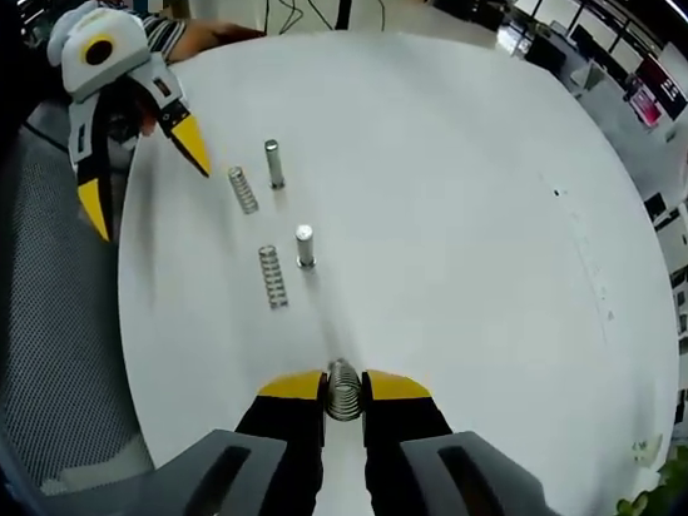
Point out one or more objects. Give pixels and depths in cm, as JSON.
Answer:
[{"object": "held spring", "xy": [345, 393], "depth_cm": 10.8}]

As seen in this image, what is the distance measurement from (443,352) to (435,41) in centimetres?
66.1

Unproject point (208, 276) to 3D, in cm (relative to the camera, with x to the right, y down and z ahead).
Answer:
(-12.0, 1.6, 21.3)

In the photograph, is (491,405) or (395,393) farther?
(491,405)

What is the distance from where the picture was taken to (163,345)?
0.186 meters

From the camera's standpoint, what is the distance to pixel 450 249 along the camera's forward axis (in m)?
0.246

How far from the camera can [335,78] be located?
0.336m

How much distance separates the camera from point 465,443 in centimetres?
5.1

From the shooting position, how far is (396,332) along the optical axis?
212mm

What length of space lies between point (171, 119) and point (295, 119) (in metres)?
0.177

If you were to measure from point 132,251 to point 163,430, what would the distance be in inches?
7.13

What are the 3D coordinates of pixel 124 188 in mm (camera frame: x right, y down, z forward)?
(-279, -90, 245)

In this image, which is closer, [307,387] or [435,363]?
[307,387]

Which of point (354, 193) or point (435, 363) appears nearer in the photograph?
point (435, 363)

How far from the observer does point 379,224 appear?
0.248m

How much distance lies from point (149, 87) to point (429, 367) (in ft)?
1.065

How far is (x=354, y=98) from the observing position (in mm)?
319

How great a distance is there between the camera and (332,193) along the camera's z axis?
0.256 meters
